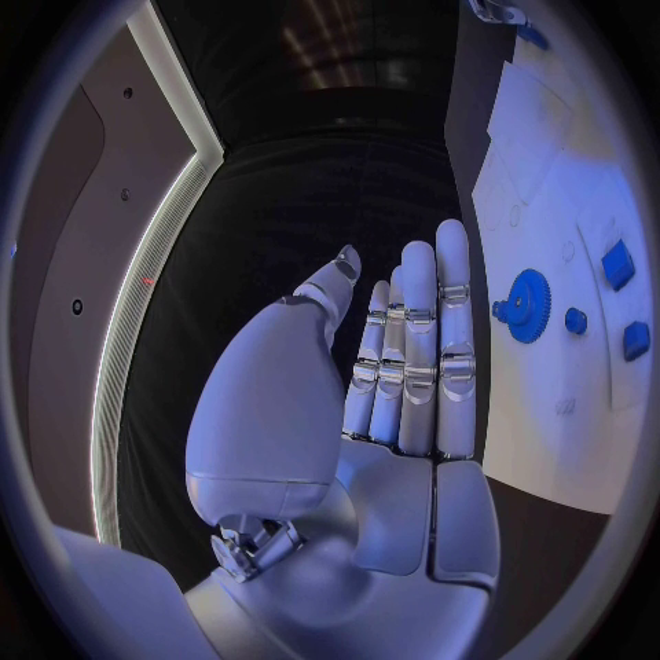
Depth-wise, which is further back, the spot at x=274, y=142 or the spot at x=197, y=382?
the spot at x=274, y=142
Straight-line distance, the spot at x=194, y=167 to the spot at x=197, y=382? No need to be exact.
54 inches
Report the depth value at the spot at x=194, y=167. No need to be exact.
40 inches
